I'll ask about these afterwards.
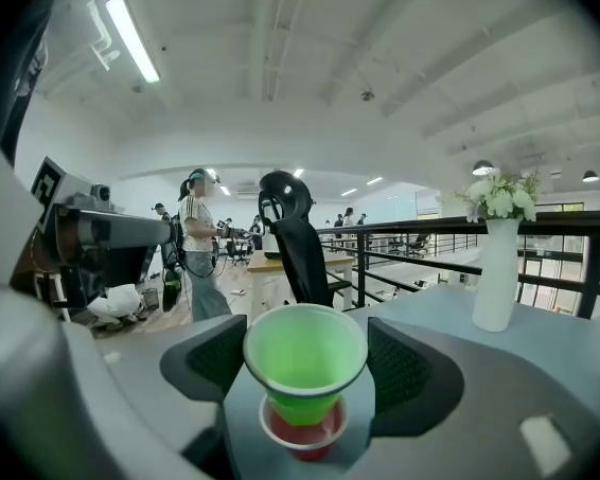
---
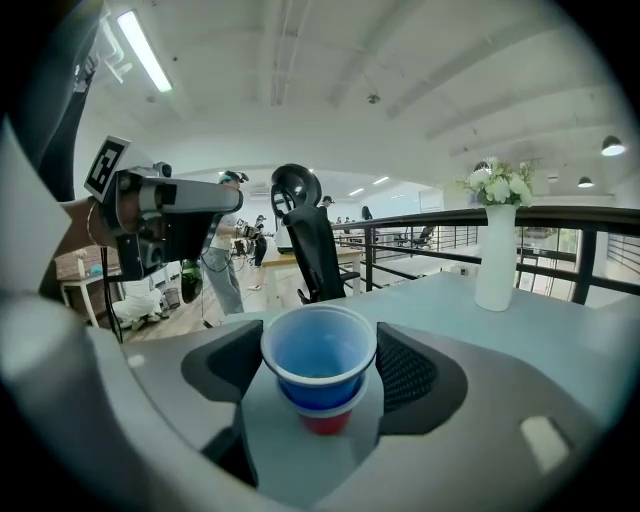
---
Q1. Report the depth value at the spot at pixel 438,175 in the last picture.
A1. The spot at pixel 438,175 in the last picture sits about 3.5 meters away.

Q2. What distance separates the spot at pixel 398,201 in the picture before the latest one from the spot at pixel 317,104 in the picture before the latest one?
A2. Approximately 3.8 meters.

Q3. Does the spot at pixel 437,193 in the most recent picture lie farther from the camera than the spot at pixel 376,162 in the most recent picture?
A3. yes

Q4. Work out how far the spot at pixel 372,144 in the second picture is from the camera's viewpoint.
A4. Estimated at 2.8 meters.

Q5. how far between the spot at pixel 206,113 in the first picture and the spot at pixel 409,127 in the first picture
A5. Straight line: 4.5 meters.

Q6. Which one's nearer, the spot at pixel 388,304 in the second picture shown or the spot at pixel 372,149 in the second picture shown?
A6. That would be the spot at pixel 388,304 in the second picture shown.

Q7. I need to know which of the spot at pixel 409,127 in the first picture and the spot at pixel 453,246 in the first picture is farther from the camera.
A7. The spot at pixel 453,246 in the first picture is the farther one.

